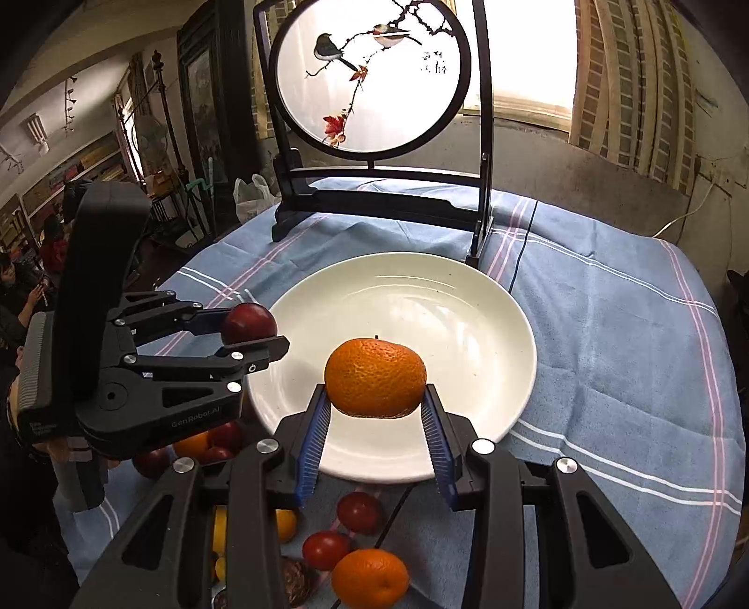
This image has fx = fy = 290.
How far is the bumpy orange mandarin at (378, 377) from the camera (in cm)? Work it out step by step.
True span ≈ 3.9 cm
Endpoints: (324, 375), (427, 379)
Apparent span = √((427 - 324)² + (379 - 375)²) = 103 px
Distance from the camera = focal length · true span / apparent span = 290 · 3.9 / 103 = 11.0 cm
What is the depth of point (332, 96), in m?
0.32
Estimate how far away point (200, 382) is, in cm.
11.6
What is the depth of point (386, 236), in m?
0.44
